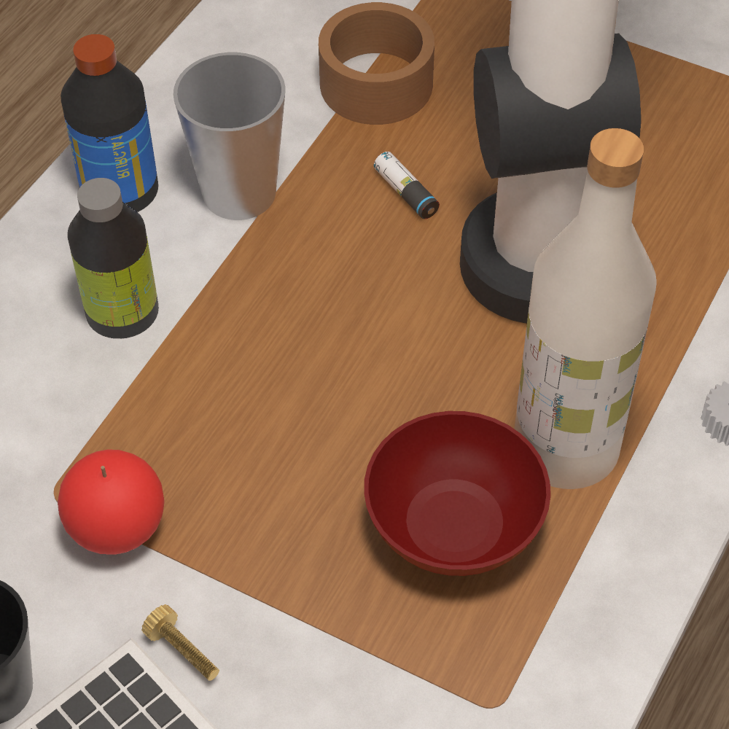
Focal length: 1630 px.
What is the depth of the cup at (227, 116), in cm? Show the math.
Real size ≈ 12.8 cm
Edge pixels: (221, 216), (231, 53)
Size in the image = √((231 - 221)² + (216 - 53)²) = 163 px
Depth = focal length · real size / size in the image = 1630 · 12.8 / 163 = 128.0 cm
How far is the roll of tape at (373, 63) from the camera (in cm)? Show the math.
Real size ≈ 9.3 cm
Edge pixels: (319, 63), (433, 63)
Size in the image = 433 - 319 = 114 px
Depth = focal length · real size / size in the image = 1630 · 9.3 / 114 = 133.0 cm
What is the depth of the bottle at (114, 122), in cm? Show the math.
Real size ≈ 6.1 cm
Edge pixels: (67, 131), (147, 117)
Size in the image = √((147 - 67)² + (131 - 117)²) = 81 px
Depth = focal length · real size / size in the image = 1630 · 6.1 / 81 = 122.8 cm
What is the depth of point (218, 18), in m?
1.429
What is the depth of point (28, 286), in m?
1.251
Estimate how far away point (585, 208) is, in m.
0.951
